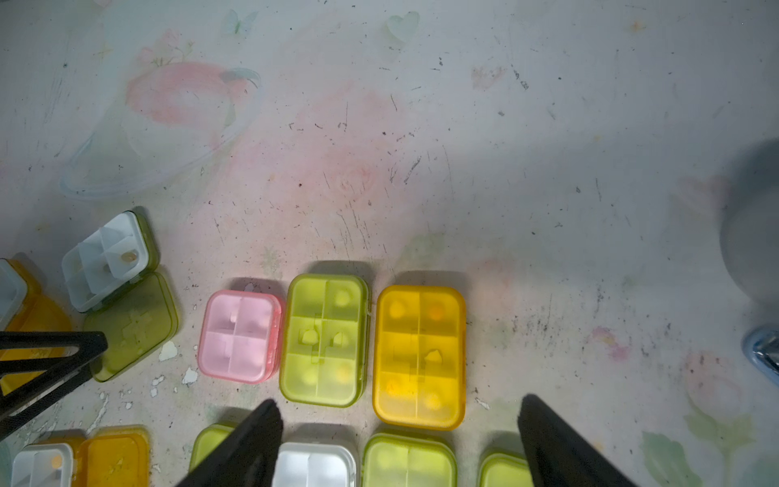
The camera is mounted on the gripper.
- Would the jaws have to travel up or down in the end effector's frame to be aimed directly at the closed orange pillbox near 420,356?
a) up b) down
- b
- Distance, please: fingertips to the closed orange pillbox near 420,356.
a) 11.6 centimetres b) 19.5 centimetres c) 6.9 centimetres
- a
